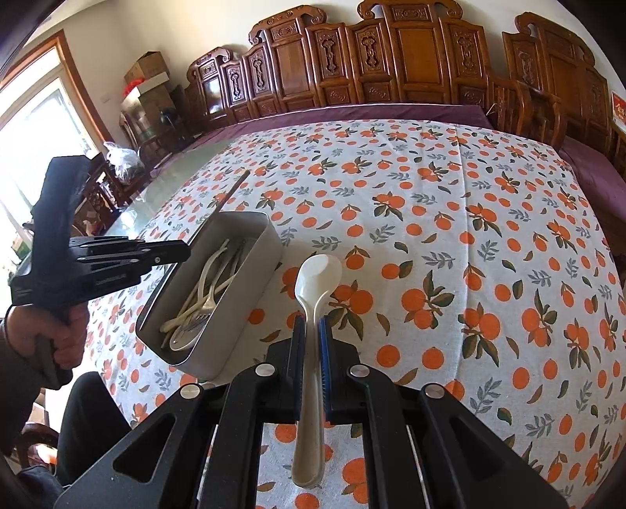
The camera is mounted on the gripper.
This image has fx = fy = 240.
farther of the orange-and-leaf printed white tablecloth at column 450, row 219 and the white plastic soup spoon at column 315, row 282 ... orange-and-leaf printed white tablecloth
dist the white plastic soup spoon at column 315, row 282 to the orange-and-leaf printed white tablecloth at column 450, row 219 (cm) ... 23.2
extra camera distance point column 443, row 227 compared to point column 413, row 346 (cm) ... 7.3
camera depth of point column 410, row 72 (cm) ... 80.8
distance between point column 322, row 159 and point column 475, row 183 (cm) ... 29.8
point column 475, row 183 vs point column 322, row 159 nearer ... point column 475, row 183
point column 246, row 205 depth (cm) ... 42.3
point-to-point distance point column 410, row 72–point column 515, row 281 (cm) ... 114.8
